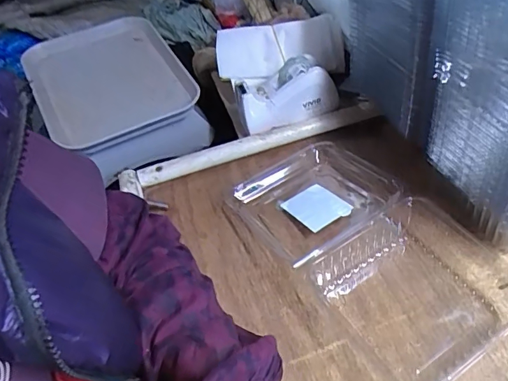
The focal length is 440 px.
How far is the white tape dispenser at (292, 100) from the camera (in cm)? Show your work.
Opposite edges: (239, 114), (333, 80)
True size ≈ 14.2 cm
Apparent size = √((333 - 239)² + (114 - 80)²) = 100 px
Depth = focal length × true size / apparent size = 440 × 14.2 / 100 = 62.5 cm
